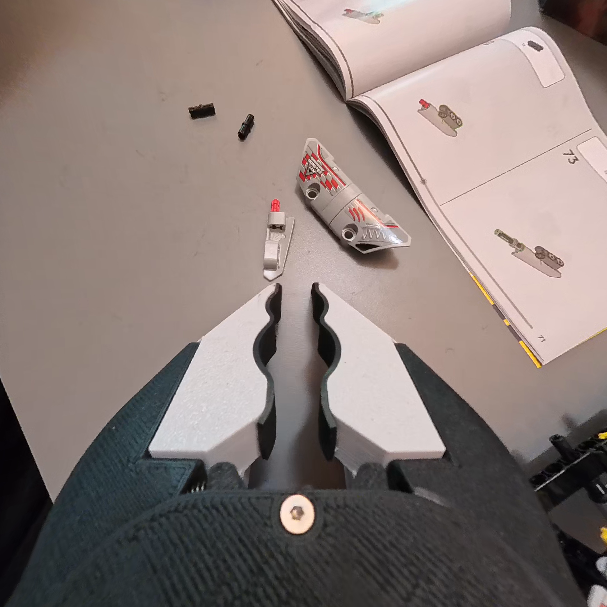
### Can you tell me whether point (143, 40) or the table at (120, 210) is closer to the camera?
The table at (120, 210)

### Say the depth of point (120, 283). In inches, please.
6.1 inches

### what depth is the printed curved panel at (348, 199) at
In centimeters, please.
15.8 centimeters

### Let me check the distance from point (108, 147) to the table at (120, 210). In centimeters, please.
4.8 centimeters

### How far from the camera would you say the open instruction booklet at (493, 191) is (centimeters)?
17.6 centimeters

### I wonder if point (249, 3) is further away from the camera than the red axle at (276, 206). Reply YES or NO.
YES

